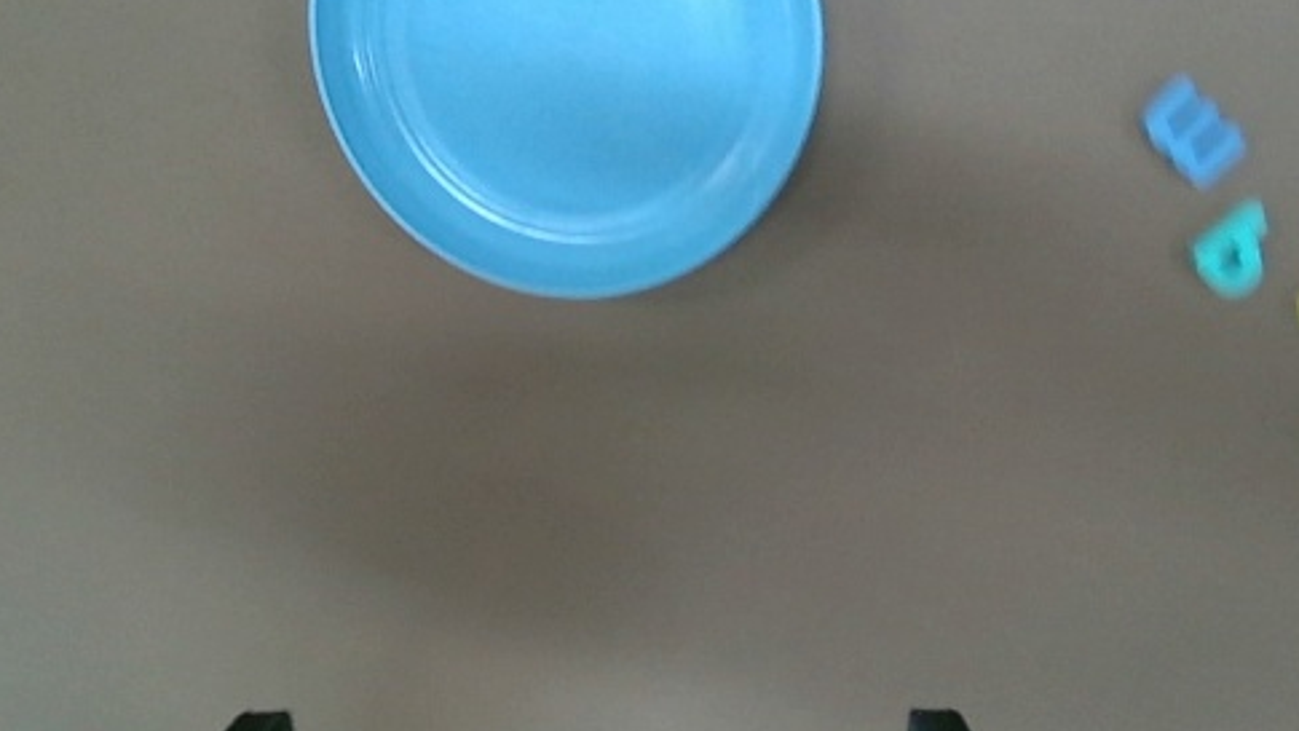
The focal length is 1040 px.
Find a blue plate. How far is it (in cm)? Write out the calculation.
Position in the image: (569, 9)
Edges: (312, 28), (820, 28)
Size in the image = 820 - 312 = 508 px
Physical size ≈ 19.6 cm
Depth = focal length · physical size / size in the image = 1040 · 19.6 / 508 = 40.1 cm
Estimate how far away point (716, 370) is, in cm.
46.4
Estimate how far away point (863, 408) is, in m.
0.464
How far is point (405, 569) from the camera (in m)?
0.521
